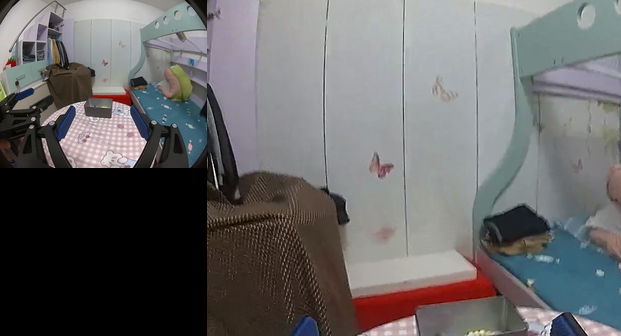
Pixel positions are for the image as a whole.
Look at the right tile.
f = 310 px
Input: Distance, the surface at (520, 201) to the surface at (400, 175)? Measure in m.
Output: Measured point to point, the surface at (520, 201) and the surface at (400, 175) are 0.73 meters apart.
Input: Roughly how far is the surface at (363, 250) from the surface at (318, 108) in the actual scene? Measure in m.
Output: The surface at (318, 108) lies at a distance from the surface at (363, 250) of about 0.79 meters.
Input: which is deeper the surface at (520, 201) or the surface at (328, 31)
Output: Comparing how far the surface at (520, 201) and the surface at (328, 31) are from the camera, the farther is the surface at (520, 201).
